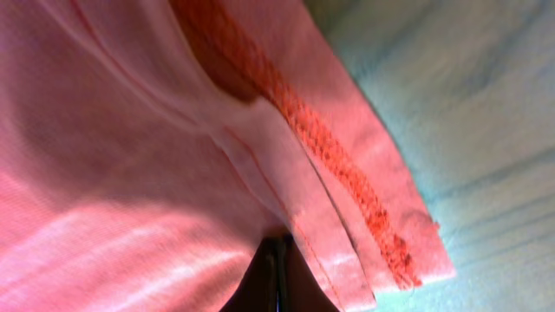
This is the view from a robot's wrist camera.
Taking the surface at (166, 24) as the reference, the surface at (385, 159) is farther away by 0.9 inches.
Between the surface at (551, 211) and the surface at (310, 142), the one closer to the camera is the surface at (310, 142).
The Euclidean distance from the surface at (127, 217) to the surface at (166, 24) measures 2.2 inches.
Going straight from the surface at (520, 154) to the surface at (250, 198) covers 3.3 inches.
Relative to the camera, the surface at (250, 198) sits at a depth of 3.3 inches.
